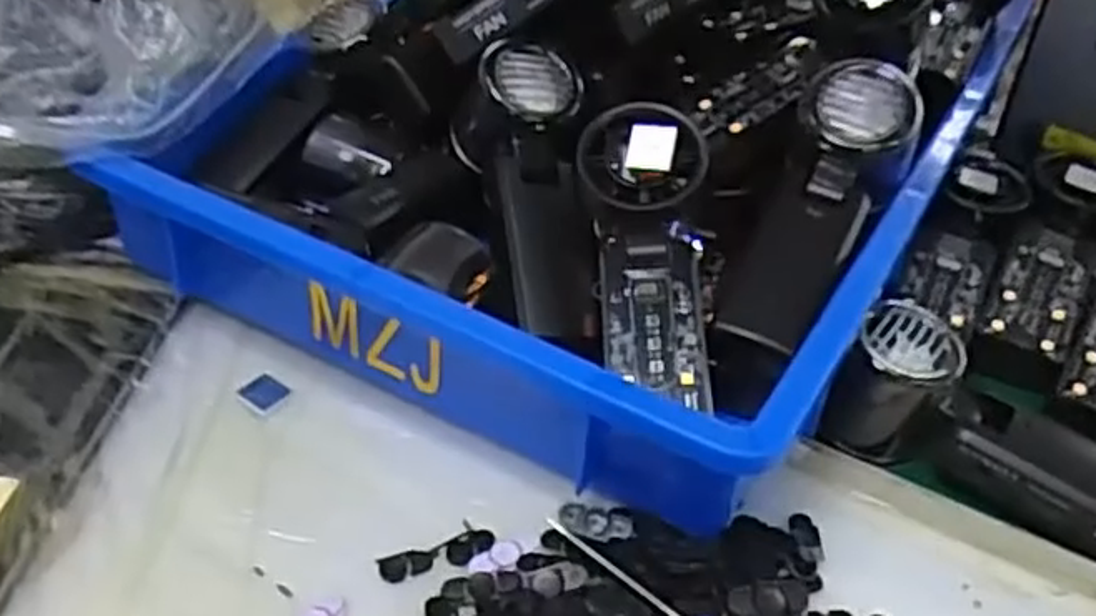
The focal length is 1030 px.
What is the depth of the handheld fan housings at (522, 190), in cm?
51.3
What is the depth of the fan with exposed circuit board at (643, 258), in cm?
44.9
